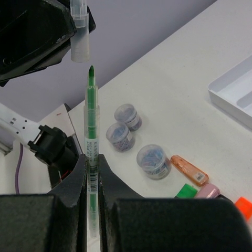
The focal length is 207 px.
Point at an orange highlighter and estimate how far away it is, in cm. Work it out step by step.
Location: (190, 169)
Edges: (172, 156), (207, 184)
Apparent size = sqrt((207 - 172)^2 + (184 - 156)^2) = 45 px
True size ≈ 8.6 cm
Distance from the camera = focal length * true size / apparent size = 207 * 8.6 / 45 = 39.6 cm
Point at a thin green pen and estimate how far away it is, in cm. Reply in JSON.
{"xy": [91, 120], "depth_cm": 13.0}
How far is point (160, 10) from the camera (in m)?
0.700
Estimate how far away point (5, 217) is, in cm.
3.2
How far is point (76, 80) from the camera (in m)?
0.770
